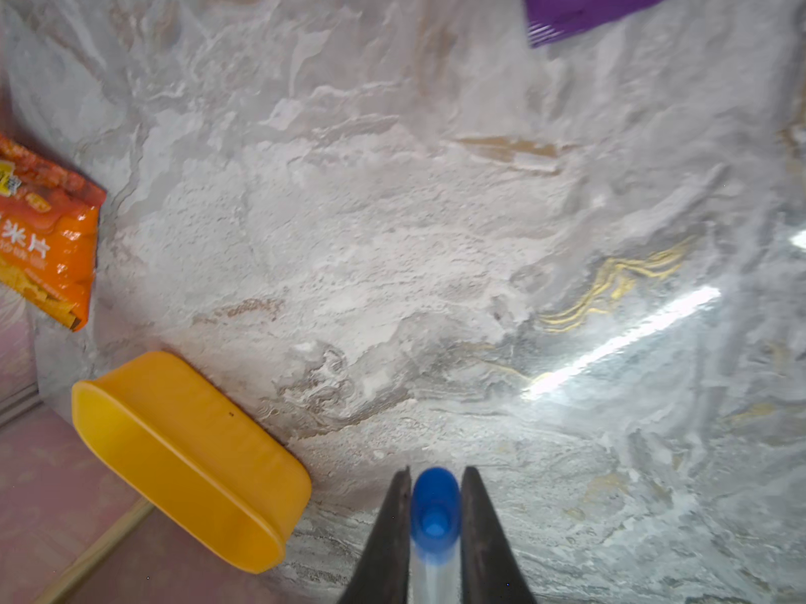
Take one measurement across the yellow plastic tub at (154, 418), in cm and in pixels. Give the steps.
Actual size: about 21.2 cm
Opposite edges: (103, 377), (289, 535)
Size in pixels = sqrt((289 - 103)^2 + (535 - 377)^2) = 244 px
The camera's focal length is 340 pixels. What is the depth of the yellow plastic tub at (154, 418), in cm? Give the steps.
Distance from the camera = focal length * actual size / size in pixels = 340 * 21.2 / 244 = 29.5 cm
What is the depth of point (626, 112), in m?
0.140
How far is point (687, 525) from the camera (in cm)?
22.7
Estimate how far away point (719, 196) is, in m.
0.142
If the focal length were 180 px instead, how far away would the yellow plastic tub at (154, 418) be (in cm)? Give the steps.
Distance from the camera = focal length * actual size / size in pixels = 180 * 21.2 / 244 = 15.6 cm
